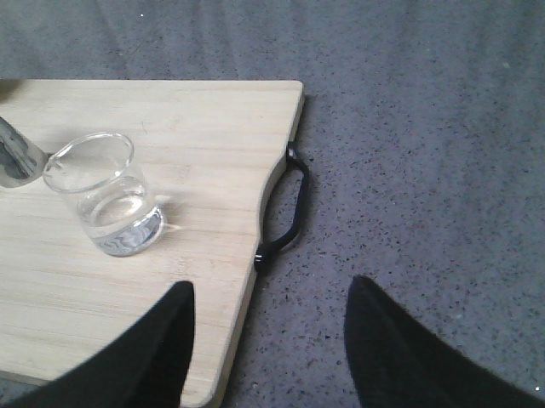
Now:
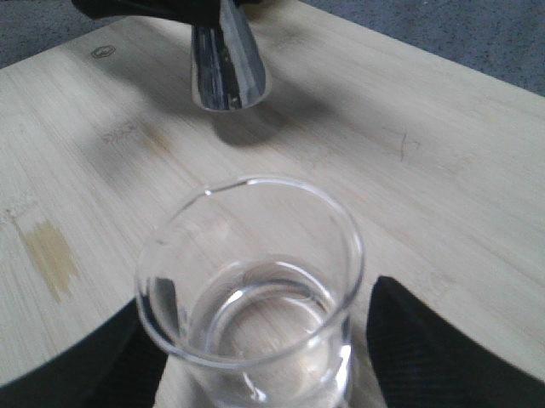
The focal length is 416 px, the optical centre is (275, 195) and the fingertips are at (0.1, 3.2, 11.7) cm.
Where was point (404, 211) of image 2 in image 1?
[157, 153]
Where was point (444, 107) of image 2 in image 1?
[155, 102]
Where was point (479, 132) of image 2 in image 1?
[177, 106]
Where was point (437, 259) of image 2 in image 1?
[179, 162]
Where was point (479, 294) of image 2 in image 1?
[202, 165]
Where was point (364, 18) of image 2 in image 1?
[87, 75]
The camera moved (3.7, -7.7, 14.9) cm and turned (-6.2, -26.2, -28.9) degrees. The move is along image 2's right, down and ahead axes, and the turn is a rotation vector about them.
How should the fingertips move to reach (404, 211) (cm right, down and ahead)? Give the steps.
Same point in image 1: (157, 153)
Lens distortion: small
Corrected for the turn = (157, 153) rotated by (6.2, 26.2, 28.9) degrees = (390, 104)
Disparity in y = 104 − 211 = -107 px
Pixels from centre = 104 − 195 = -91 px
Depth = (focal length × move down − pixels from centre × move ahead) ÷ disparity = (416 × (-7.7) − (-91) × 14.9) ÷ (-107) = (-3203.2 − (-1355.9)) ÷ (-107) = -1847.3 ÷ (-107) = 17.3 cm
Right of the camera = (x − centre x) × depth ÷ focal length = (404 − 275) × 17.3 ÷ 416 = 5.4 cm
Down from the camera = (y − centre y) × depth ÷ focal length = (211 − 195) × 17.3 ÷ 416 = 0.7 cm
From the fingertips = (right, down, depth) − fingertips = (5.4, 0.7, 17.3) − (0.1, 3.2, 11.7) = (5.3, -2.5, 5.6) cm
If I closed now, would that point be between the fingertips? no
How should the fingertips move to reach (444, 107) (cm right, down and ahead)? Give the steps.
Same point in image 1: (155, 102)
Lens distortion: small
Corrected for the turn = (155, 102) rotated by (6.2, 26.2, 28.9) degrees = (415, 54)
Disparity in y = 54 − 107 = -53 px
Pixels from centre = 54 − 195 = -141 px
Depth = (focal length × move down − pixels from centre × move ahead) ÷ disparity = (416 × (-7.7) − (-141) × 14.9) ÷ (-53) = (-3203.2 − (-2100.9)) ÷ (-53) = -1102.3 ÷ (-53) = 20.8 cm
Right of the camera ≈ 8.3 cm
Down from the camera ≈ -4.4 cm
From the fingertips = (right, down, depth) − fingertips = (8.3, -4.4, 20.8) − (0.1, 3.2, 11.7) = (8.2, -7.6, 9.1) cm
If I closed now, would that point be between the fingertips? no
